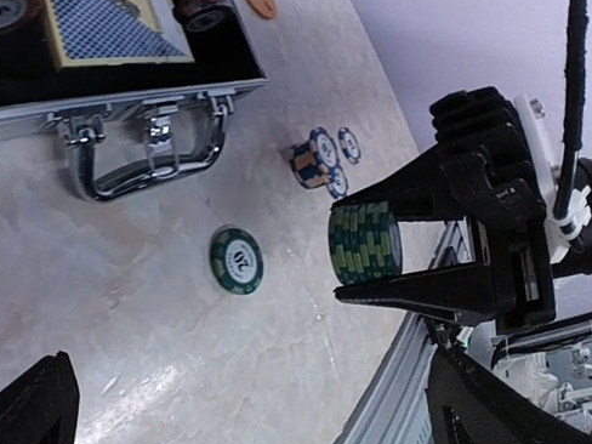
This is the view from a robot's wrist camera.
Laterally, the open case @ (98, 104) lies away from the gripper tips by six centimetres left.
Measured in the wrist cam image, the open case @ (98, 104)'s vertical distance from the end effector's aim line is three centimetres up.
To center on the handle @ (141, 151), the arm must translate left.
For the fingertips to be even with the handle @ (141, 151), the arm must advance fourteen centimetres.
